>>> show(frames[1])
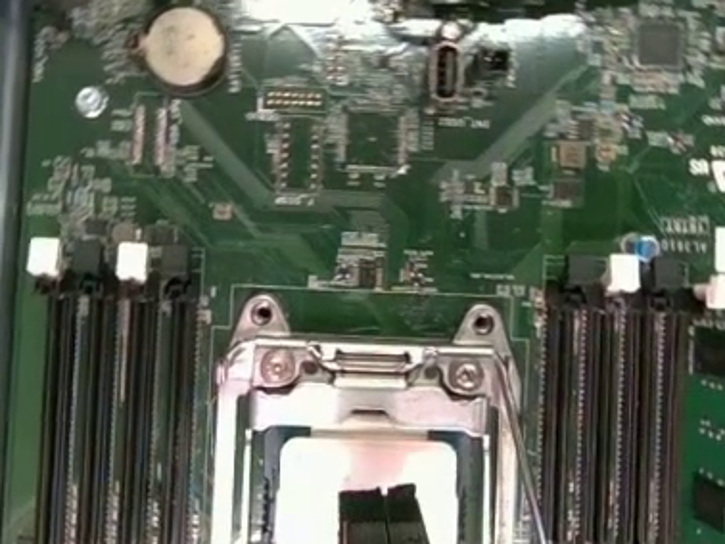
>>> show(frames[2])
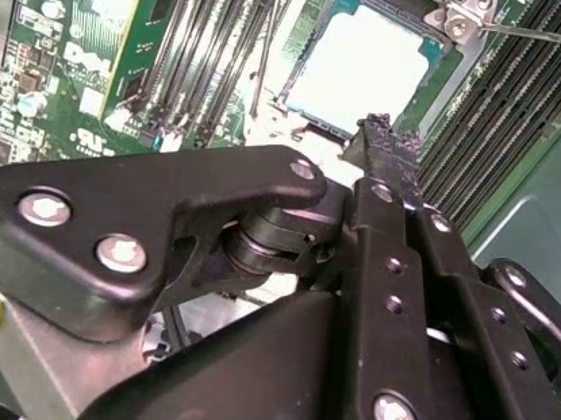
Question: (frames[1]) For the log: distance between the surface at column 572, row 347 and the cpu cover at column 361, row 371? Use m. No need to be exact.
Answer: 0.05

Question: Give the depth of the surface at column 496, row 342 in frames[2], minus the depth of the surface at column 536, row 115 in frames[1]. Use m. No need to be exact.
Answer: -0.11

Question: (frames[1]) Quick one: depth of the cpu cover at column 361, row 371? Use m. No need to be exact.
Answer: 0.19

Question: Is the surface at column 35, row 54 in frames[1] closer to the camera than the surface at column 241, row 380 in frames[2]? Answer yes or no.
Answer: no

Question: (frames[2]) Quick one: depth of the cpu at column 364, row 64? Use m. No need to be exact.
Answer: 0.21

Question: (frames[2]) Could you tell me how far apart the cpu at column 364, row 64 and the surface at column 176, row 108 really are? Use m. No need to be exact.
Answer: 0.08

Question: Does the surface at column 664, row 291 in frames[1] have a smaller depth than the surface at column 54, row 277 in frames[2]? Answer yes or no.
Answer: no

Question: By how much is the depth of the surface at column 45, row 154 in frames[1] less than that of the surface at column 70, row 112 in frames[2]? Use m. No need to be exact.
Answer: 0.06

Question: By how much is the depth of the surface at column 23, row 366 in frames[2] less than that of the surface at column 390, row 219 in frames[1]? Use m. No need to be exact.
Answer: 0.12

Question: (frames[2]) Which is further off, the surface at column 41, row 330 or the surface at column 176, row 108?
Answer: surface at column 176, row 108

